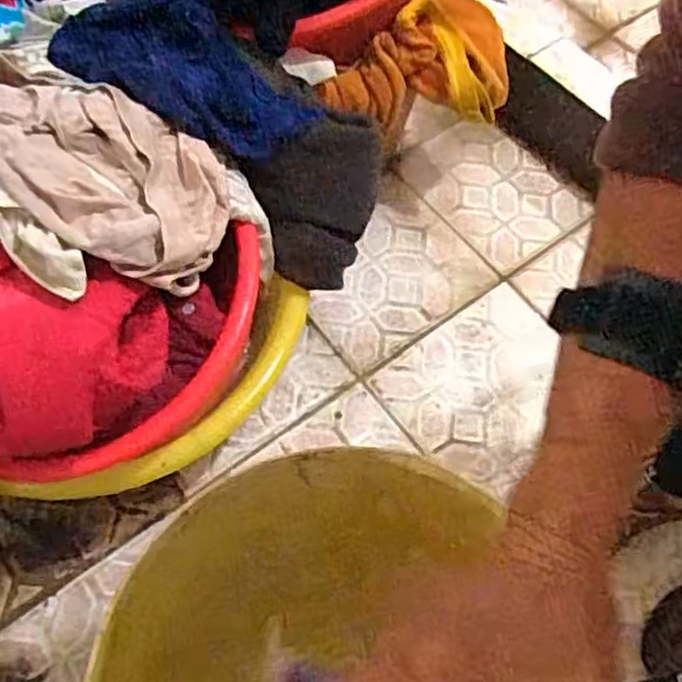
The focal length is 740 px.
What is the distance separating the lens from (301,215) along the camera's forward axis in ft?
2.40

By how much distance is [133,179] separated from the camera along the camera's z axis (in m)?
0.60

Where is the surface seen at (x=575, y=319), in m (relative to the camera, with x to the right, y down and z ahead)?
(0.099, -0.010, 0.315)

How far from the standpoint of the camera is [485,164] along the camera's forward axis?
1104 mm

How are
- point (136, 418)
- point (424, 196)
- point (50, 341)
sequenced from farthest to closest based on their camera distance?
point (424, 196) > point (136, 418) > point (50, 341)

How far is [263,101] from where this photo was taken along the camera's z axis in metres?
0.72

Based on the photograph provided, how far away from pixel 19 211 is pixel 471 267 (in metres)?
0.62

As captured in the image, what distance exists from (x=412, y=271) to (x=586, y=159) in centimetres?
36.4

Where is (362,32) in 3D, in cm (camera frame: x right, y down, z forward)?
(2.3, -34.0, 79.7)

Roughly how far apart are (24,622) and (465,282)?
0.66m

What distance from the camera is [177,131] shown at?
65.3 centimetres

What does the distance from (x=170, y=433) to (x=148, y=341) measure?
4.74 inches

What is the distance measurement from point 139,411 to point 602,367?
437 millimetres

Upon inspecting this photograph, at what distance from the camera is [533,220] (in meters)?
1.05

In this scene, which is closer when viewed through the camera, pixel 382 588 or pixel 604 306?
pixel 604 306

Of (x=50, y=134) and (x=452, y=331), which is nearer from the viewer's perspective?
(x=50, y=134)

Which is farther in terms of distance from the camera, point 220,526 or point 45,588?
point 45,588

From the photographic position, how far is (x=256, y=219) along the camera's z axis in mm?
705

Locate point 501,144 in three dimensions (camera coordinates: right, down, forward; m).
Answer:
(0.245, -0.305, 1.127)

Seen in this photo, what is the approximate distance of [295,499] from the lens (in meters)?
0.48

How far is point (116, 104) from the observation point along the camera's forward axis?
61.1 cm

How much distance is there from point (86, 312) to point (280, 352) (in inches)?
9.36

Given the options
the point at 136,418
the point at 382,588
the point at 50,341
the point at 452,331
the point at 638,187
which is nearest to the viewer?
the point at 638,187
